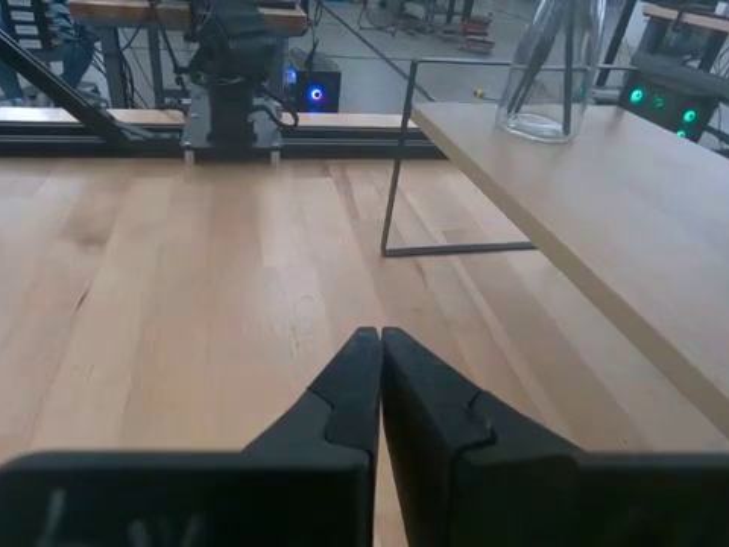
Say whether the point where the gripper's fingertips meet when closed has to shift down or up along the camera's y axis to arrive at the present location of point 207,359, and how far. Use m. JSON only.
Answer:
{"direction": "down", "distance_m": 0.041}

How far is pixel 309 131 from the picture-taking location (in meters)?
0.666

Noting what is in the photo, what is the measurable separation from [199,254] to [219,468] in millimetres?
432

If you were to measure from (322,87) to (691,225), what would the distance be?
7.846 feet

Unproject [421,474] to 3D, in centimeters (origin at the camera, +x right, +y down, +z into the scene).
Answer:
(0.9, 3.2, 7.8)

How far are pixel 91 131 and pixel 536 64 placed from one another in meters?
0.527

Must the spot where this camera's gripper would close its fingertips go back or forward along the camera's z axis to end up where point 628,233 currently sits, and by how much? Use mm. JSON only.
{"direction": "forward", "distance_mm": 130}

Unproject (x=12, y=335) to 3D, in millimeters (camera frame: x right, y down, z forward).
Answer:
(-250, 44, 335)

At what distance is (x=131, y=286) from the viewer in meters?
0.394

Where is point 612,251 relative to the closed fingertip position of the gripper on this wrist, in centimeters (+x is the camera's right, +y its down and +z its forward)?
(10.6, -2.8, 11.5)

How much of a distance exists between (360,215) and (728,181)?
316 mm

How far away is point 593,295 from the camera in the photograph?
21.0 cm

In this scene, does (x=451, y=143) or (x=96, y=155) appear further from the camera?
(x=96, y=155)

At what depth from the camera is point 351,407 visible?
6.9 cm

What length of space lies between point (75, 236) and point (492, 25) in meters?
4.591

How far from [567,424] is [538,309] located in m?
0.123

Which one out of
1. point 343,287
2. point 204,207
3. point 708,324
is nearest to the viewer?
point 708,324

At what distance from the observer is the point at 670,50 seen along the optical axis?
133.54 inches

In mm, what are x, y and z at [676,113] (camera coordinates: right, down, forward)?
(1933, -996, 3148)

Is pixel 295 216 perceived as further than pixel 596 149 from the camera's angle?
Yes

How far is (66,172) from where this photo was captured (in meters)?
0.543

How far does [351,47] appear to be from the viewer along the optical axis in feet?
12.354

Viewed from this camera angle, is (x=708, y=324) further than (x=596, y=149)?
No

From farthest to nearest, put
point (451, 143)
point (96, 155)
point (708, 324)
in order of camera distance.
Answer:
1. point (96, 155)
2. point (451, 143)
3. point (708, 324)

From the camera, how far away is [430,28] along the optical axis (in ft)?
14.314

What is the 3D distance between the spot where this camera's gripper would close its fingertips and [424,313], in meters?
0.302

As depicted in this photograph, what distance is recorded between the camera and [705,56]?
3.265 meters
